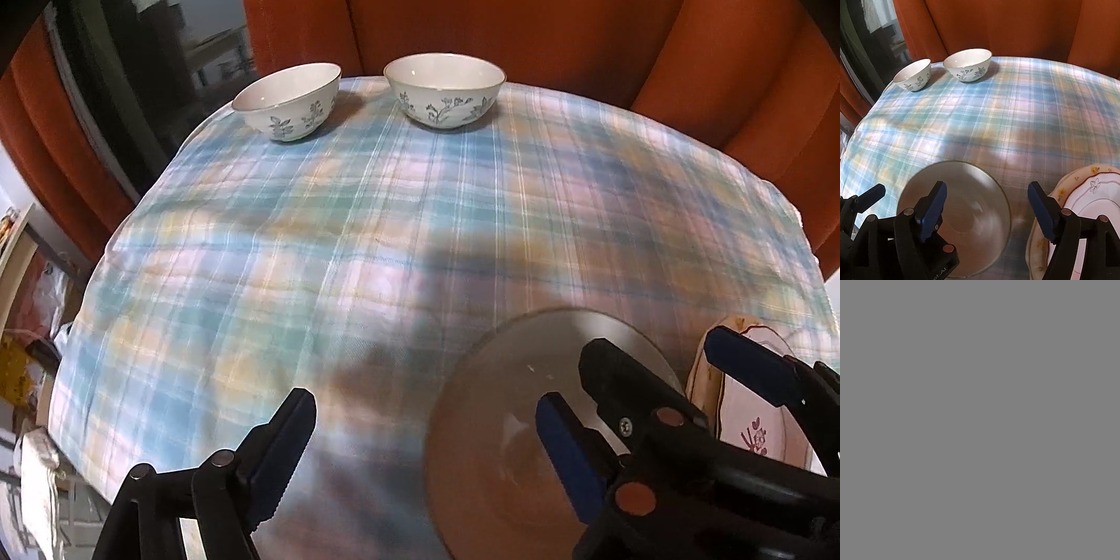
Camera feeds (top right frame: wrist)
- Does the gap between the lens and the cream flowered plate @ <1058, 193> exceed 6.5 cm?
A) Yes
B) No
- A)
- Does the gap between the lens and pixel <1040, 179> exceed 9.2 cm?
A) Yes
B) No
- A)
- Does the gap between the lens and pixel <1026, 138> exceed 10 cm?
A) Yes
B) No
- A)
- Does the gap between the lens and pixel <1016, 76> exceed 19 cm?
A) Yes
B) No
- A)
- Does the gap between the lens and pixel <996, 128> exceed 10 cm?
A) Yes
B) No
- A)
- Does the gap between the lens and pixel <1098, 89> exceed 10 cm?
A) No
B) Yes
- B)
